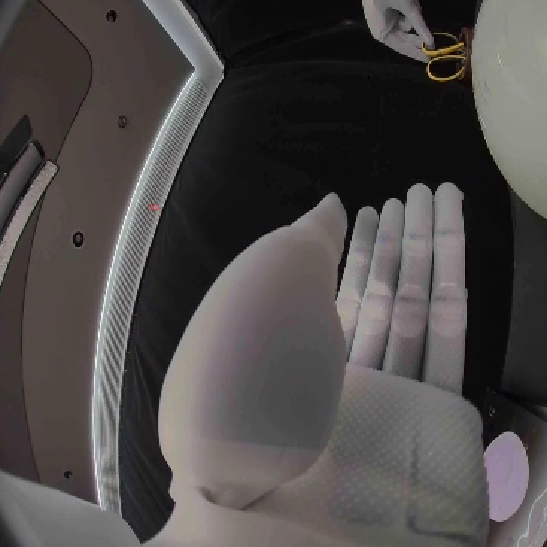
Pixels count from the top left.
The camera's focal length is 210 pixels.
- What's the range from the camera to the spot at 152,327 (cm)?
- Looking through the camera, the spot at 152,327 is about 93.1 cm away.
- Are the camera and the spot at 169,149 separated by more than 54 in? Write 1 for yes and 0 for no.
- 0
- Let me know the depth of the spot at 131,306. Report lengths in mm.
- From the lens, the spot at 131,306 is about 1063 mm away.
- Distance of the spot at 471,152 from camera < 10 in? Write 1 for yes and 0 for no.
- 0
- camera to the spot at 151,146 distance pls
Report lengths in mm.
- The distance between the lens and the spot at 151,146 is 970 mm.
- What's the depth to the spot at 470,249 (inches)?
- The spot at 470,249 has a depth from the camera of 15.5 in.
